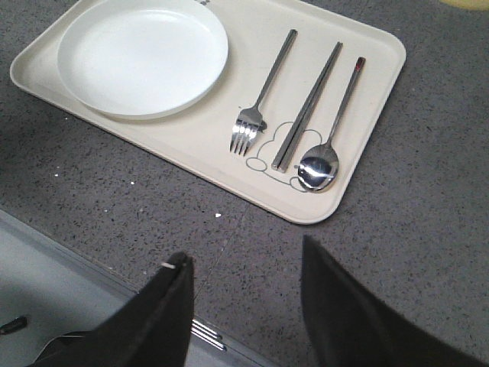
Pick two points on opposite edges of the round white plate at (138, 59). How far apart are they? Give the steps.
Real size ~ 18.1 cm
Opposite edges: (57, 59), (225, 59)
Apparent size = 225 - 57 = 168 px
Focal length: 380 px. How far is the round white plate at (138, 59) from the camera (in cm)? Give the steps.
Depth = focal length * real size / apparent size = 380 * 18.1 / 168 = 40.9 cm
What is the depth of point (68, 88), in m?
0.384
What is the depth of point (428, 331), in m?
0.297
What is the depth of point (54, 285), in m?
1.152
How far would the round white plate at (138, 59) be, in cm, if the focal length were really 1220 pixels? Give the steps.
Depth = focal length * real size / apparent size = 1220 * 18.1 / 168 = 131.4 cm
